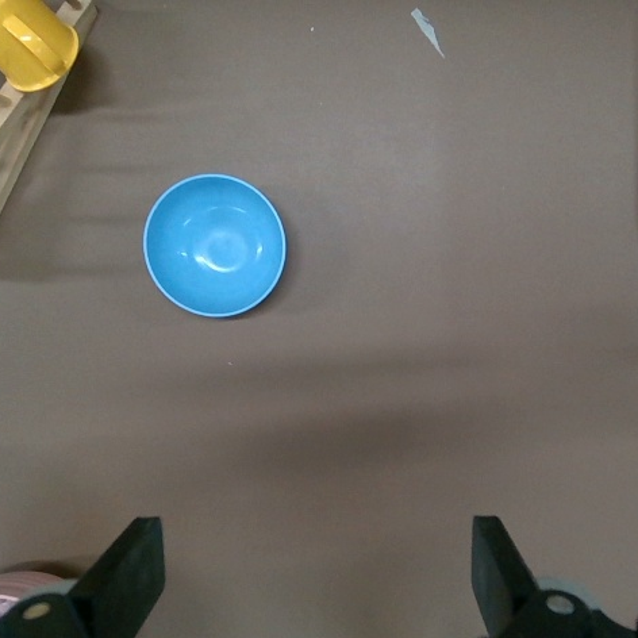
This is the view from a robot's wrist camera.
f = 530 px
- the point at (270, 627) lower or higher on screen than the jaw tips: lower
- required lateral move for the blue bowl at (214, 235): left
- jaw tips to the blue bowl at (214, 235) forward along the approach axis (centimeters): 37.8
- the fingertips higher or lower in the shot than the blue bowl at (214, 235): lower
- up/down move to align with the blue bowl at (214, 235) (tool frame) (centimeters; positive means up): 12.5
